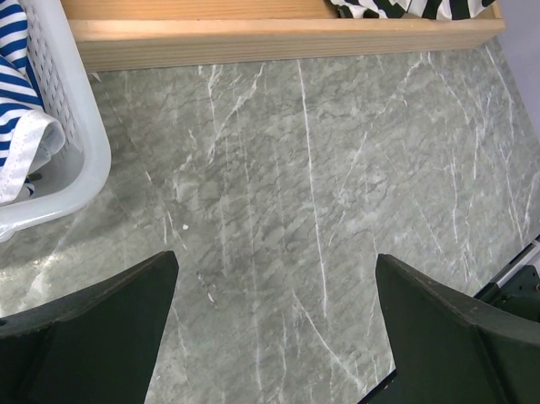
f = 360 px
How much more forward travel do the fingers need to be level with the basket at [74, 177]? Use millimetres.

Approximately 72 mm.

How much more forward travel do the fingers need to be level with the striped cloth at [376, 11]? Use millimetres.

Approximately 354 mm.

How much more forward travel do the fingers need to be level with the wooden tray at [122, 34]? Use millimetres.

Approximately 203 mm.

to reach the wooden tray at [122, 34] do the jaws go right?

no

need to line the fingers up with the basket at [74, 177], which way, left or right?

Easy: left.

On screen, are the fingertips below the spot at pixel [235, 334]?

No.

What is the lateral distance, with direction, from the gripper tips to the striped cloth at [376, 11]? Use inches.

I'd say 3.9 in right.

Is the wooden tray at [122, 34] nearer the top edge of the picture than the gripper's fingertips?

Yes.

